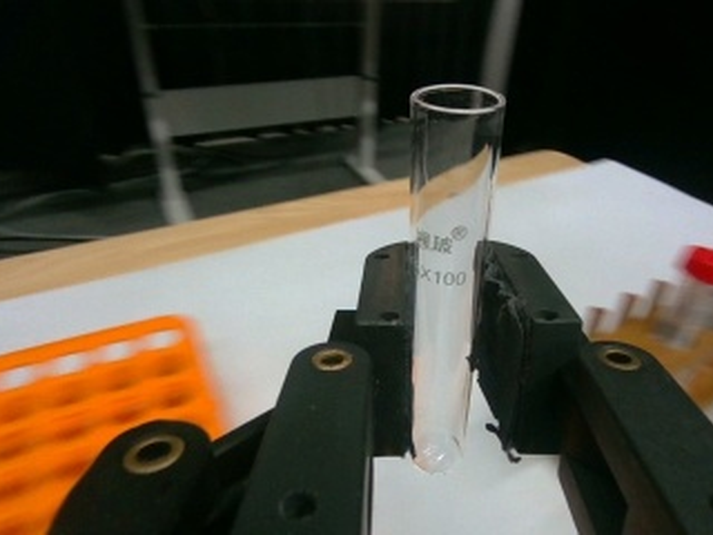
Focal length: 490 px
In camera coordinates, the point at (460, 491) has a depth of 26 cm.
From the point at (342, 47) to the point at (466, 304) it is 216 cm.
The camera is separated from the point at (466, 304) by 9 cm.
